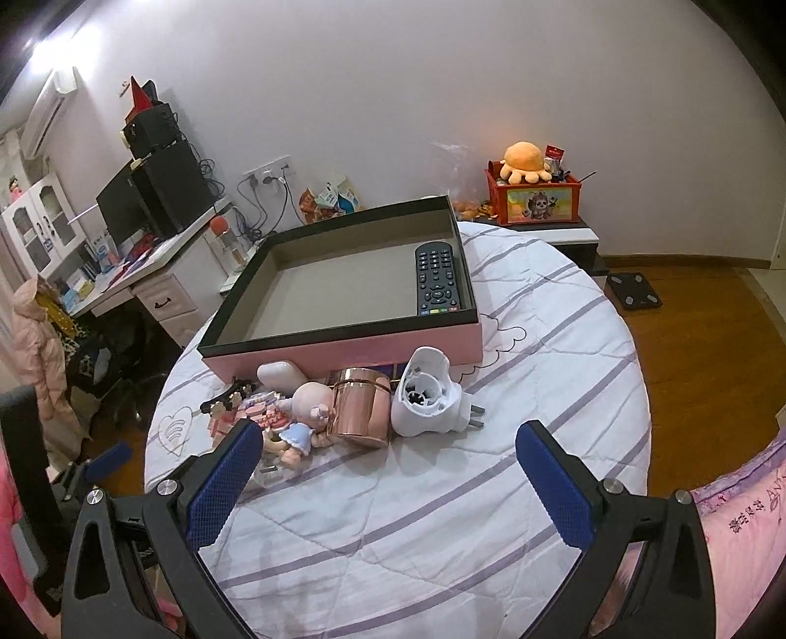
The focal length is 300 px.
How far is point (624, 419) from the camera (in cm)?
17.3
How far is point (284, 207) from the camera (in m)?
1.232
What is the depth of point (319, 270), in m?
0.419
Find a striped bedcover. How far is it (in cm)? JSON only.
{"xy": [442, 516], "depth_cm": 17.2}
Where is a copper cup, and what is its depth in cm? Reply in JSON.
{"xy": [361, 411], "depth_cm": 21.0}
